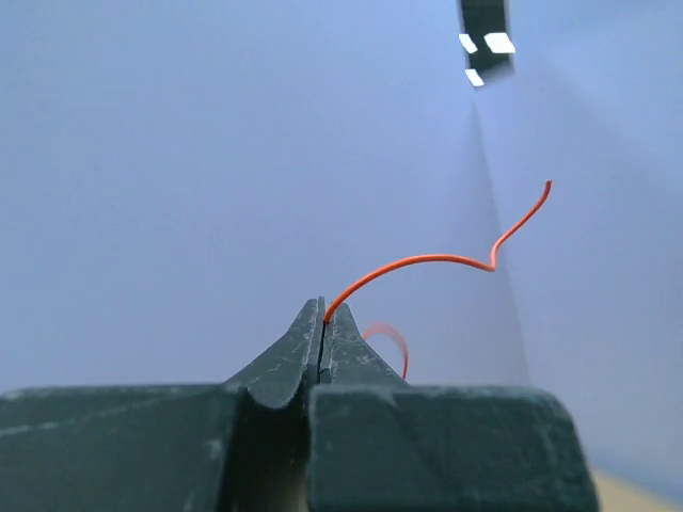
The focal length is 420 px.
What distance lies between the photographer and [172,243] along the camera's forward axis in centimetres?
63.1

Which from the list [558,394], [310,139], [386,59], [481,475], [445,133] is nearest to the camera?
[481,475]

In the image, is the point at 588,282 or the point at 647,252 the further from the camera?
the point at 588,282

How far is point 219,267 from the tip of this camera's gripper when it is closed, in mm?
554

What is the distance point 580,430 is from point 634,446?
0.394 ft

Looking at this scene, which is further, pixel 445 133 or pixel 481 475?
pixel 445 133

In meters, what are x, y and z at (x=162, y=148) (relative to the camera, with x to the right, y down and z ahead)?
(-0.272, -0.169, 0.621)

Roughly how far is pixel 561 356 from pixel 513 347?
0.114 m

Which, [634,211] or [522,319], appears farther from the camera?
[522,319]

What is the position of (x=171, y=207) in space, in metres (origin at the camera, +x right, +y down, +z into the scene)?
(-0.262, -0.082, 0.629)

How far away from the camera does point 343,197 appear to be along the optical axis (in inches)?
30.59

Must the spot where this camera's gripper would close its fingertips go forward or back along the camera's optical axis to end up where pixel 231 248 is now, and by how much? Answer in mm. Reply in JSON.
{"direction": "forward", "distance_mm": 527}

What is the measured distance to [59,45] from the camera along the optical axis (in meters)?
0.555

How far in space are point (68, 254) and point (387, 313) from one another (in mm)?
569

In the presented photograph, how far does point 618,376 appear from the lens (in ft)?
2.881

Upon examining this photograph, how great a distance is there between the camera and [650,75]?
697mm

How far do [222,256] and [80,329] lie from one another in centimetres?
22.1

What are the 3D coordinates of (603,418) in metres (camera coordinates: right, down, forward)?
(0.584, 0.354, 0.932)

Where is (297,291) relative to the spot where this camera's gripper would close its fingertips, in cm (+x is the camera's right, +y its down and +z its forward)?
(-7.7, 3.6, 58.7)

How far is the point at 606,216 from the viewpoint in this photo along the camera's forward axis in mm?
816

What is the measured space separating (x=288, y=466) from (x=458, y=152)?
936 millimetres

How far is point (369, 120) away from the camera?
803 millimetres

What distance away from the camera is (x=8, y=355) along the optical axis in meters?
0.539

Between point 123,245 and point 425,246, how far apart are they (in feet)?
1.842

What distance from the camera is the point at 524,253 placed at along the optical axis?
99.6cm

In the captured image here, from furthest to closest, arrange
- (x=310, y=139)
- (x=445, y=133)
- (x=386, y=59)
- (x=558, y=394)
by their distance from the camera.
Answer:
1. (x=558, y=394)
2. (x=445, y=133)
3. (x=386, y=59)
4. (x=310, y=139)

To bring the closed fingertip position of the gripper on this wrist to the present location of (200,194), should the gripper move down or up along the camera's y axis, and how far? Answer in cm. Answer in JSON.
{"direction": "up", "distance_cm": 12.1}
